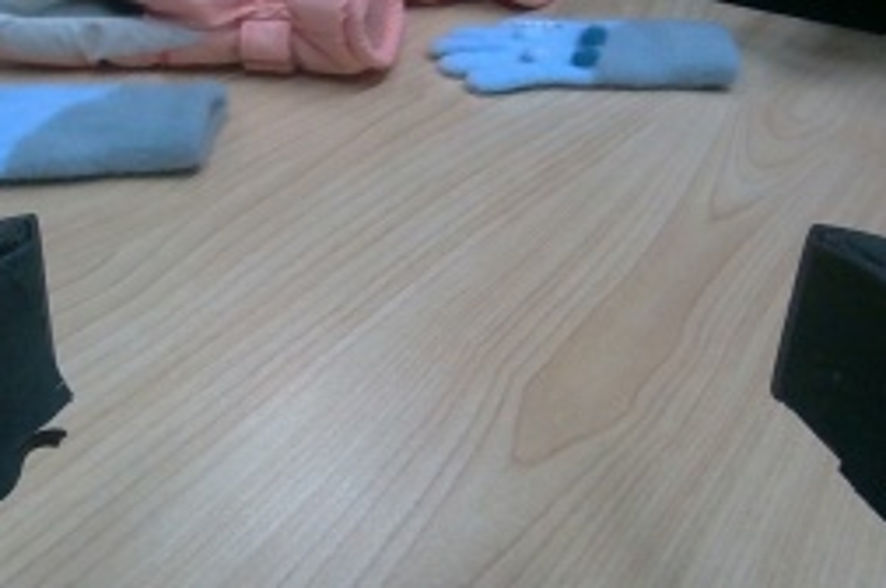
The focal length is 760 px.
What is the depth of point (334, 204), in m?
0.25
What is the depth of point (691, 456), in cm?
16.5
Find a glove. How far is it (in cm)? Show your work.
Pixel: (527, 54)
Edge pixels: (439, 58), (733, 48)
Apparent span = sqrt((733 - 439)^2 + (58 - 48)^2) = 294 px
Real span: about 13.1 cm
Depth = focal length * real span / apparent span = 760 * 13.1 / 294 = 33.9 cm
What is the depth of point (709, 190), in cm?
26.1
